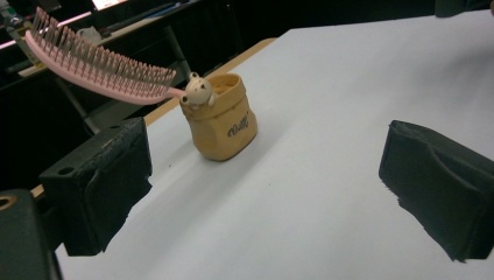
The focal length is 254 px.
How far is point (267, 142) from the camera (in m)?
0.31
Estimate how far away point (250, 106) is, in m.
0.40
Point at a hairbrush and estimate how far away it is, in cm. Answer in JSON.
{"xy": [96, 64], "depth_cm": 21.5}
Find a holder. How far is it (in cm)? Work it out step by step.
Location: (225, 119)
Edges: (206, 78), (234, 155)
Size in the image = sqrt((234 - 206)**2 + (155 - 78)**2) = 82 px
Physical size ~ 9.5 cm
Depth = focal length * physical size / size in the image = 254 * 9.5 / 82 = 29.4 cm
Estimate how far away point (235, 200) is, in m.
0.25
